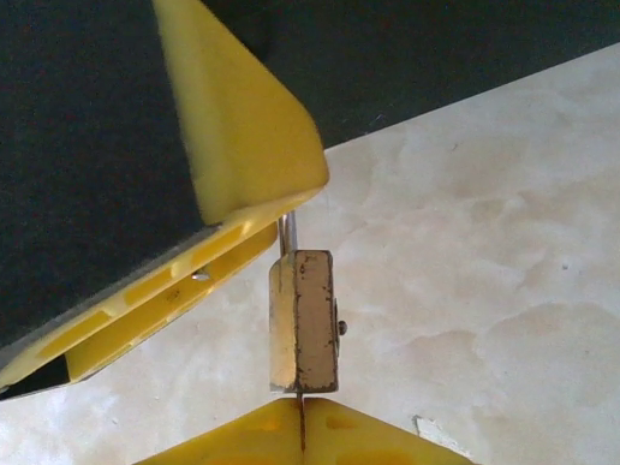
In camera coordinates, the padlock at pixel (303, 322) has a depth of 0.09 meters.
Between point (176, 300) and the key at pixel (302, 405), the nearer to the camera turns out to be the key at pixel (302, 405).
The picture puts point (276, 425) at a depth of 0.08 meters.
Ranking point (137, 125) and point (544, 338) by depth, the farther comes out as point (544, 338).
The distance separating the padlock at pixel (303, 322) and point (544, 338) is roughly 0.08 meters.
